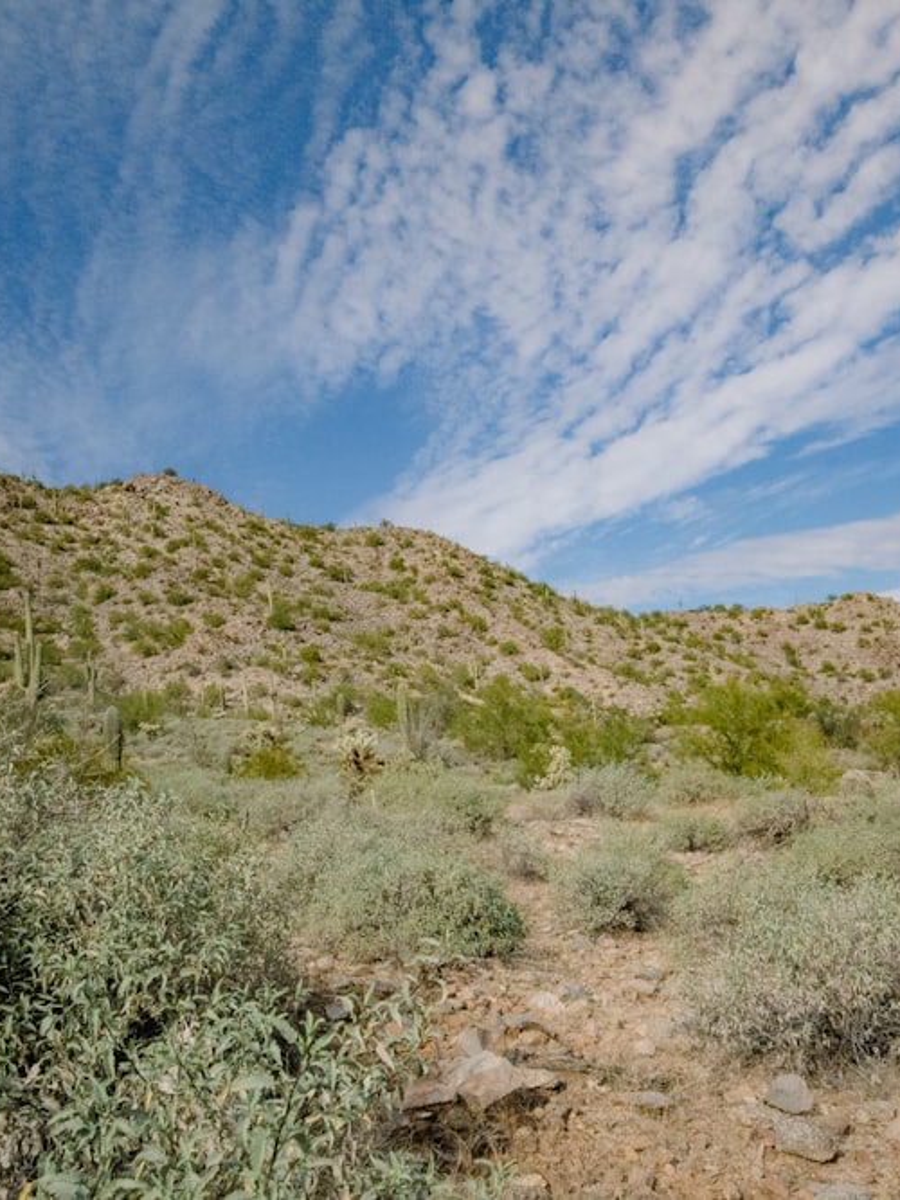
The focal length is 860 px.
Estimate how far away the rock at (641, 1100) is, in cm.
452.7
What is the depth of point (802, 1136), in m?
4.148
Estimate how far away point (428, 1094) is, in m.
4.328
